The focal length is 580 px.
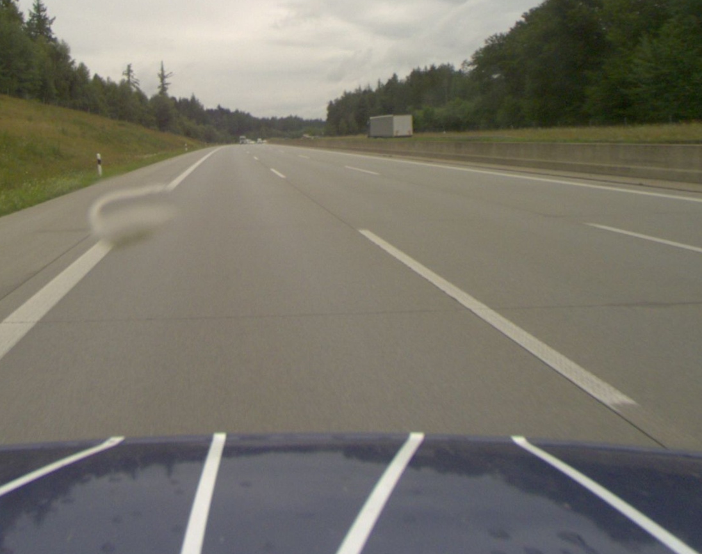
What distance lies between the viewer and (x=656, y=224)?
430 inches

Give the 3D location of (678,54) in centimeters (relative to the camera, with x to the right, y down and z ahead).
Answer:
(3125, -2237, 6253)

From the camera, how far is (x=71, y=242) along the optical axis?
8.93 metres

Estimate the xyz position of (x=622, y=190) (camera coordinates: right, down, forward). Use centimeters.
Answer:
(643, -232, 1616)

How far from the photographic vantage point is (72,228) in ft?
34.1

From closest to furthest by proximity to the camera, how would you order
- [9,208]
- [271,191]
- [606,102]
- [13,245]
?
[13,245] → [9,208] → [271,191] → [606,102]

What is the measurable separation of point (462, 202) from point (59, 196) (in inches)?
422

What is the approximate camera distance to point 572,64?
274ft

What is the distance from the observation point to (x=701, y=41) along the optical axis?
2488 inches

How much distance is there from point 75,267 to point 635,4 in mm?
77927

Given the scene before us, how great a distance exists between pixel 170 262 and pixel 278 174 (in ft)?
52.6

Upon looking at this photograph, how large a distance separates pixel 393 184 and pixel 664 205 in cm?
731

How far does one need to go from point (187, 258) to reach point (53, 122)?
47.2 meters

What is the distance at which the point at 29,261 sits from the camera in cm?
754

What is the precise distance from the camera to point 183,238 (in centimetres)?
930

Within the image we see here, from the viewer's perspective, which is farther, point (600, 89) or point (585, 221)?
point (600, 89)

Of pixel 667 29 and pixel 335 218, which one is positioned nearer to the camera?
pixel 335 218

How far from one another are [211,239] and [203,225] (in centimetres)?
170

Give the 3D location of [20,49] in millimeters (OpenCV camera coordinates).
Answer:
(-40974, -27381, 61854)

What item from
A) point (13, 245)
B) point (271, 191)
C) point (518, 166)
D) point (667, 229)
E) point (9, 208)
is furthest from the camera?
point (518, 166)

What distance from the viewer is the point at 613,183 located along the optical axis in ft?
58.6

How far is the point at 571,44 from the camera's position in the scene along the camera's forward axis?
82442mm

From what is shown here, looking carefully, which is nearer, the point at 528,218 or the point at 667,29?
the point at 528,218
